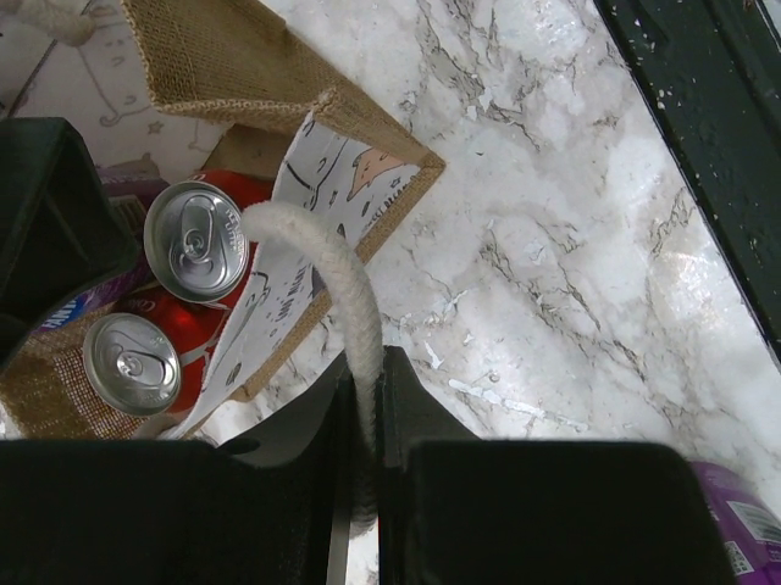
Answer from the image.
Can you confirm the tan bag @ (223, 60) lies to the right of the end effector? -> No.
Are the gripper and the red cola can @ (199, 250) aligned to within 4 centimeters? -> No.
left or right to line up w/ the purple Fanta can @ (749, 529)? Tell me briefly. -> To line up with the purple Fanta can @ (749, 529), the gripper must shift right.
